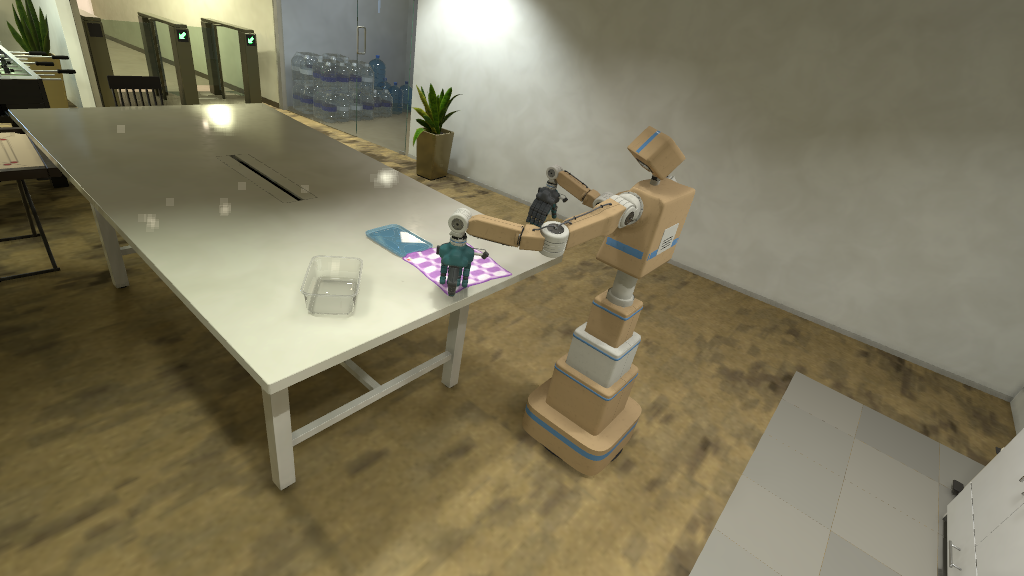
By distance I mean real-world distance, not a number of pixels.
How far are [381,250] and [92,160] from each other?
60.28 inches

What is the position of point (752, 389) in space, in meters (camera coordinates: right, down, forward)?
(1.643, 0.693, 3.325)

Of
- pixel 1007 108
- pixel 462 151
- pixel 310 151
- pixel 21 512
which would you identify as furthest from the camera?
pixel 462 151

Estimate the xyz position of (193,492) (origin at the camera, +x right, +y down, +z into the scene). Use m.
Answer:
(-1.336, 0.858, 2.042)

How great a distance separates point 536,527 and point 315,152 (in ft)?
7.906

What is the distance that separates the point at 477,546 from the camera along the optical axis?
205.2 centimetres

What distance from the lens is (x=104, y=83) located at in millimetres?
5802

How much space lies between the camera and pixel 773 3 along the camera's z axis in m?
3.734

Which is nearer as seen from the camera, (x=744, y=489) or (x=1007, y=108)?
(x=744, y=489)

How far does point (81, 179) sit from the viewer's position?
6.949ft

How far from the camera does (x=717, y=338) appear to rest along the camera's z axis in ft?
12.524

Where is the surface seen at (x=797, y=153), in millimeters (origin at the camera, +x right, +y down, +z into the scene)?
(2333, -1099, 3976)

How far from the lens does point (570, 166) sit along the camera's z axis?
515.2cm

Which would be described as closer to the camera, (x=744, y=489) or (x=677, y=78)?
(x=744, y=489)

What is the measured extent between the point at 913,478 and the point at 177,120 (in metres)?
4.913

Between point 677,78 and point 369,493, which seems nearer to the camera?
point 369,493

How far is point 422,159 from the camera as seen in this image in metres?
5.702

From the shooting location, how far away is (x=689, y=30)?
4.110 metres

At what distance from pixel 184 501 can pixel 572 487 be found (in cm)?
169.2

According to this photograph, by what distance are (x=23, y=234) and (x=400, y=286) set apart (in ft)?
11.281

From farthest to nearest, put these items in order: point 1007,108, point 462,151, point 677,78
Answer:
1. point 462,151
2. point 677,78
3. point 1007,108

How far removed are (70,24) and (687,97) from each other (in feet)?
21.558

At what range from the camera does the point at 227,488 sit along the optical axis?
2.083m
